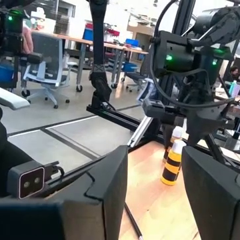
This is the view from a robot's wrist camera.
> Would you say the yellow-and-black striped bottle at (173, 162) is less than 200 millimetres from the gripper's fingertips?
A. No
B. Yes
A
